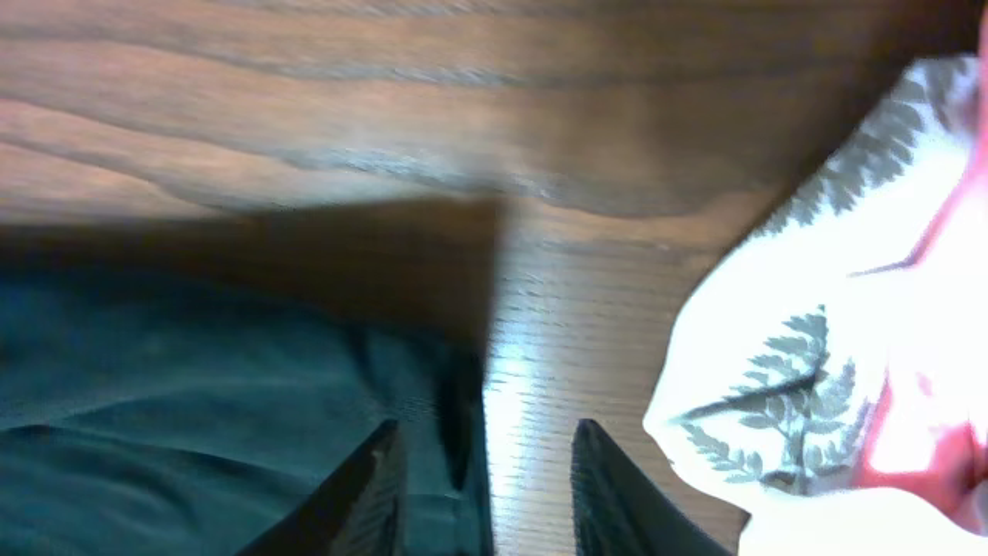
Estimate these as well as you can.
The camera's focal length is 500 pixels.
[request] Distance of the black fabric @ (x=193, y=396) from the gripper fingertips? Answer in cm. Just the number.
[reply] 13.7
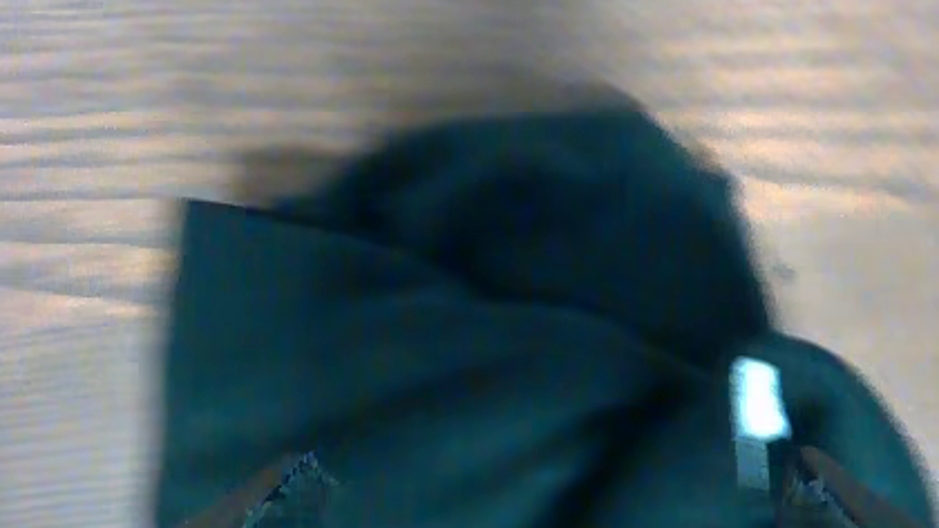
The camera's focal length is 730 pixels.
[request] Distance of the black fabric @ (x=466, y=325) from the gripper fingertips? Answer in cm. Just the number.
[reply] 13.6
